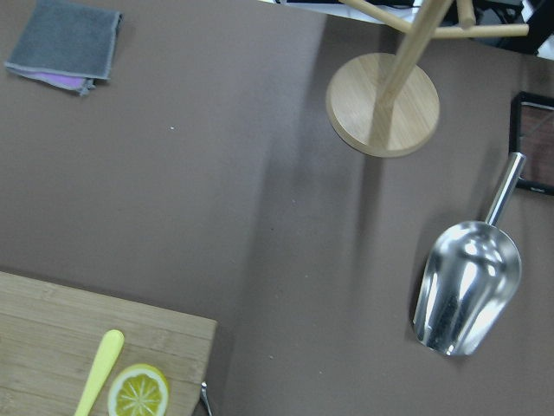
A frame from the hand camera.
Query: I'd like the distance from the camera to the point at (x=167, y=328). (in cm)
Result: about 42.6cm
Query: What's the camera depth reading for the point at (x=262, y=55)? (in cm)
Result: about 55.3cm
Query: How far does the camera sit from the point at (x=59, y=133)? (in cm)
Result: about 50.8cm
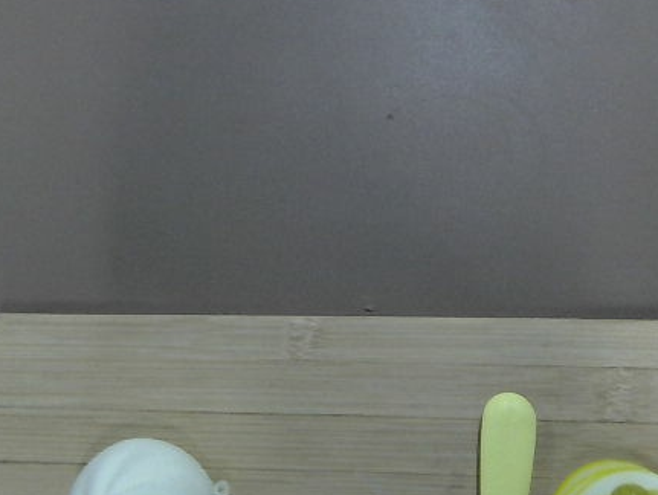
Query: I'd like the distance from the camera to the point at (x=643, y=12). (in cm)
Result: about 34.7cm
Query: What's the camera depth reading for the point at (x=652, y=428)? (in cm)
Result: about 29.6cm
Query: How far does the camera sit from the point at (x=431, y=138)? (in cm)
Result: about 34.3cm
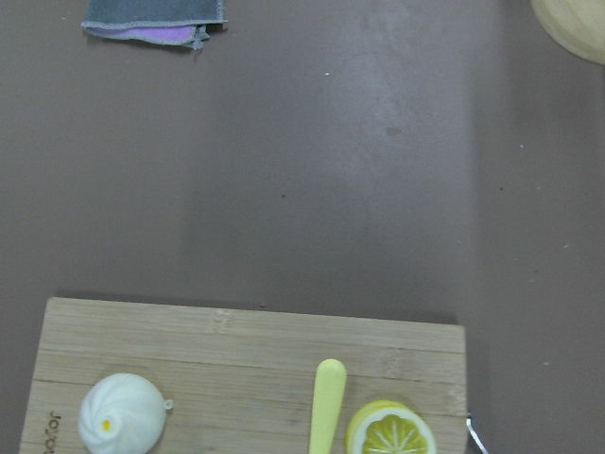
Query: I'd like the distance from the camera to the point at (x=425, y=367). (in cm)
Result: about 32.5cm
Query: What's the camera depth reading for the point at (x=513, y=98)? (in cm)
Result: about 38.9cm
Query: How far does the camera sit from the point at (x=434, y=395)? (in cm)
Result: about 32.1cm
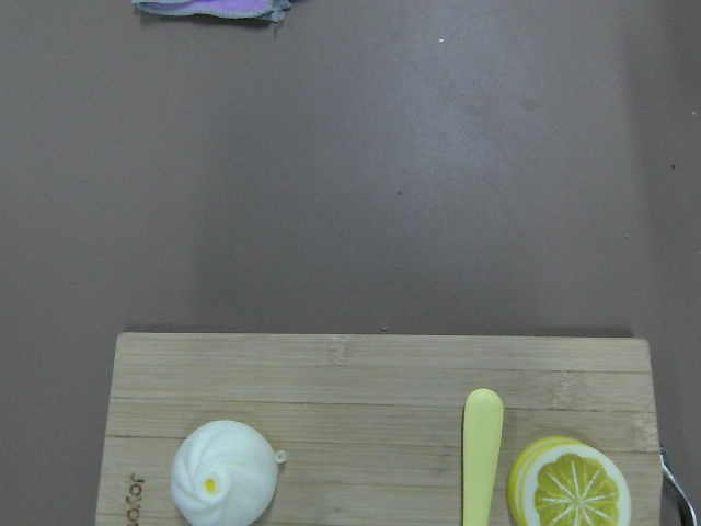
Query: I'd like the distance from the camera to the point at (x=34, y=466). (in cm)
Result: about 32.8cm
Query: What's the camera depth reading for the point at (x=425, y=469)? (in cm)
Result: about 29.5cm
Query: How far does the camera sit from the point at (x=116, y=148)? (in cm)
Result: about 37.6cm
